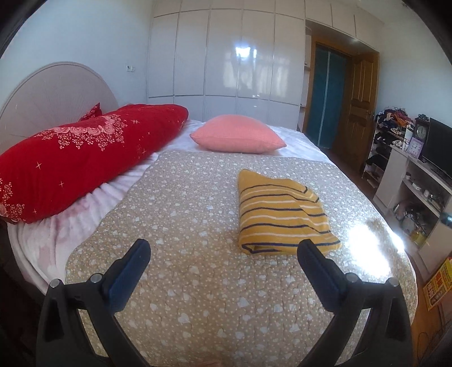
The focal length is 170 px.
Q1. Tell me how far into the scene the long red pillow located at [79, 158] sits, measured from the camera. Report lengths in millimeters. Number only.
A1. 369

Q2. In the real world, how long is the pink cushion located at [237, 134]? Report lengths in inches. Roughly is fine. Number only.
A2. 15

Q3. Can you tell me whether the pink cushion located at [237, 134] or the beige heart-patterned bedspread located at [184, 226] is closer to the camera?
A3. beige heart-patterned bedspread

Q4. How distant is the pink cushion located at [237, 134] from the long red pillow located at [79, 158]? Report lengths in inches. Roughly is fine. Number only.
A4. 24

